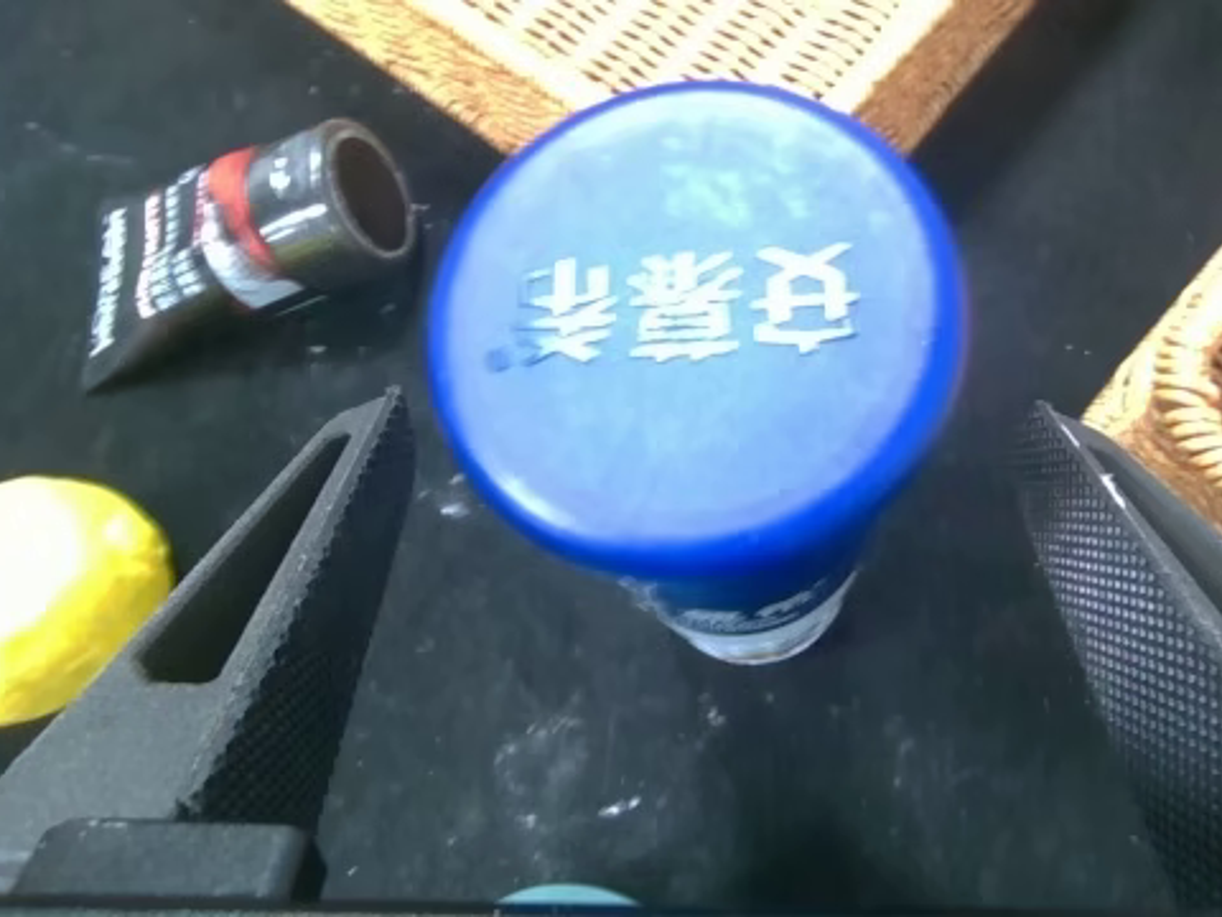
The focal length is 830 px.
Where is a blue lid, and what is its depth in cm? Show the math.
Pixel: (698, 294)
Edge pixels: (431, 329), (963, 329)
Size in pixels = 963 - 431 = 532 px
Real size ≈ 4.8 cm
Distance = focal length * real size / size in pixels = 830 * 4.8 / 532 = 7.5 cm
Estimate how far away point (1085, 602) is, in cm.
10.2
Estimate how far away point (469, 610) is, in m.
0.249
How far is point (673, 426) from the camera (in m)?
0.071
